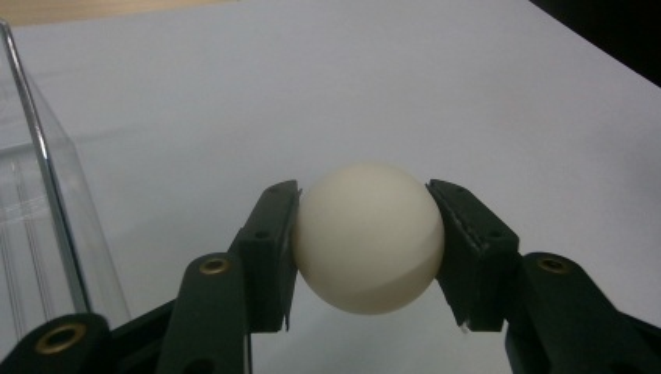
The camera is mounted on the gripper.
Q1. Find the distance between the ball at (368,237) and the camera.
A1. approx. 6.6 cm

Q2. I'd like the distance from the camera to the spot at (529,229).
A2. approx. 23.4 cm

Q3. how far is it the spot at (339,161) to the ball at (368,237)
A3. approx. 16.9 cm

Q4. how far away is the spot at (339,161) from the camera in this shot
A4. approx. 23.2 cm

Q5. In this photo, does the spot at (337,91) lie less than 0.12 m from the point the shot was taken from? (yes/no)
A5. no

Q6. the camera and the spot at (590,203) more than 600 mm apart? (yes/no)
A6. no

